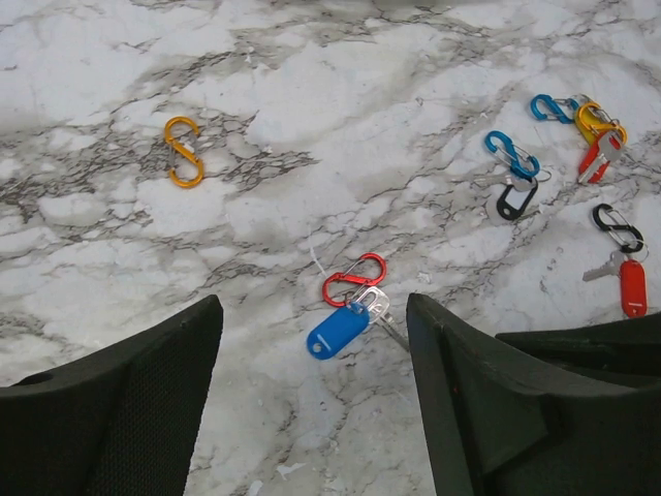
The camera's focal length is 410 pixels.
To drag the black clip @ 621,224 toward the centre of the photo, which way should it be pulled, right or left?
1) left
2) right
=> 1
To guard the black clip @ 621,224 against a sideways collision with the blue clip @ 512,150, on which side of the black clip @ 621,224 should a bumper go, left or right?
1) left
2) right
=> 1
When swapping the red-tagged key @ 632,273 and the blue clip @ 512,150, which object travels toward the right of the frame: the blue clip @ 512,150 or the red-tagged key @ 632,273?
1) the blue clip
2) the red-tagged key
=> 1
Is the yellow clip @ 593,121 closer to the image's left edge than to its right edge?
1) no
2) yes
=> 1
